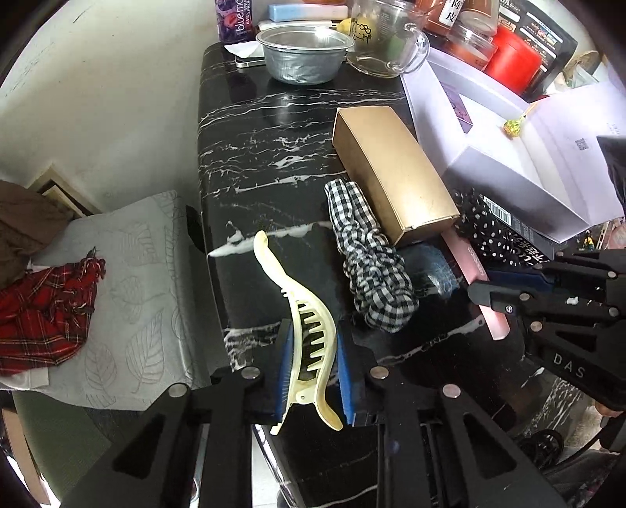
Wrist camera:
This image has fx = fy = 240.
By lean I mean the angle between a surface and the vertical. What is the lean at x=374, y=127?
88 deg
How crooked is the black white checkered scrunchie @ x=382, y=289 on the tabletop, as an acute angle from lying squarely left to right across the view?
75 deg
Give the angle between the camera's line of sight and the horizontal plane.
70 deg
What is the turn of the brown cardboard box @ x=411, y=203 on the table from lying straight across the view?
72 deg
